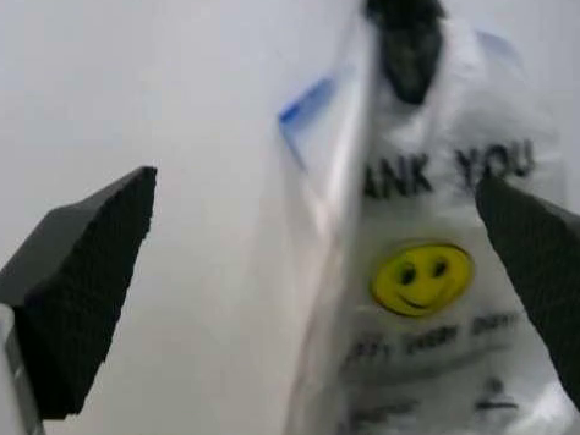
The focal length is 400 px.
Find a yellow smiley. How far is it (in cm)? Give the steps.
Pixel: (421, 279)
Edge pixels: (371, 281), (469, 281)
Apparent size = 469 - 371 = 98 px
Actual size: about 10.7 cm
Depth = focal length * actual size / apparent size = 400 * 10.7 / 98 = 43.7 cm
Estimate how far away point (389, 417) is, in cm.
44.0
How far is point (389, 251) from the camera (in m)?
0.41
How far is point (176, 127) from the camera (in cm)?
37.1
